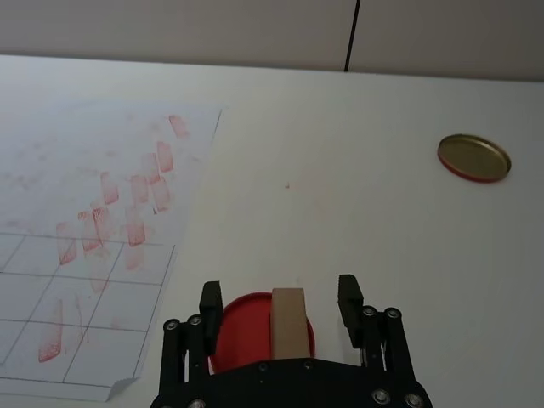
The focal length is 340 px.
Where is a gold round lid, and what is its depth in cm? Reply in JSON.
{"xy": [473, 156], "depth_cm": 31.5}
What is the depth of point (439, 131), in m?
0.34
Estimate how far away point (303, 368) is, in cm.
11.1
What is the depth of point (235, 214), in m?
0.28
